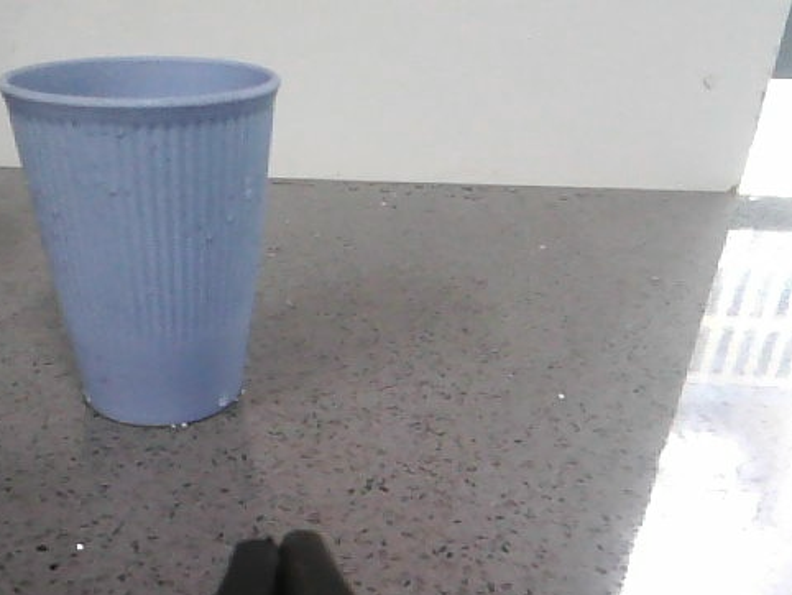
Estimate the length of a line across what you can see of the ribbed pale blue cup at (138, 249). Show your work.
Real span ~ 12.6 cm
Edges: (138, 58), (138, 424)
Apparent span = 424 - 58 = 366 px
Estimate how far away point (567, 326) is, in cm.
34.8
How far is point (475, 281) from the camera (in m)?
0.392
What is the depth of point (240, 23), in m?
0.507
